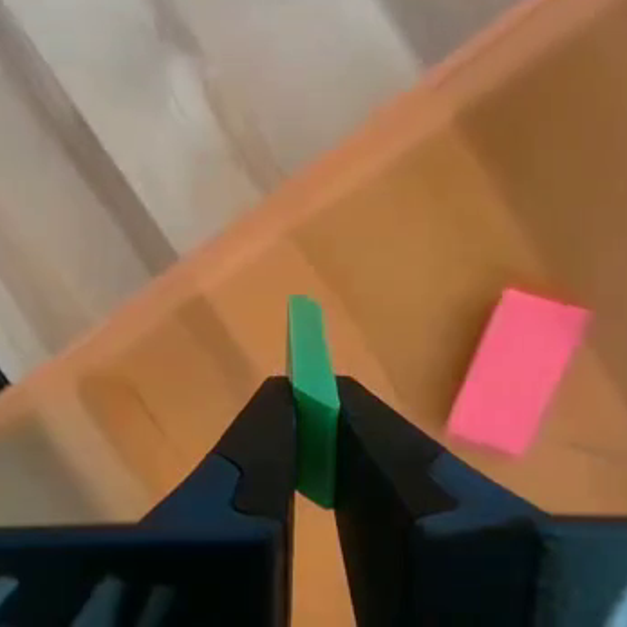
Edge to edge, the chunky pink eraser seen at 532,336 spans 0.9 in.
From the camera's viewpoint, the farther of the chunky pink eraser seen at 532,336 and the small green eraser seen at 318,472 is the chunky pink eraser.
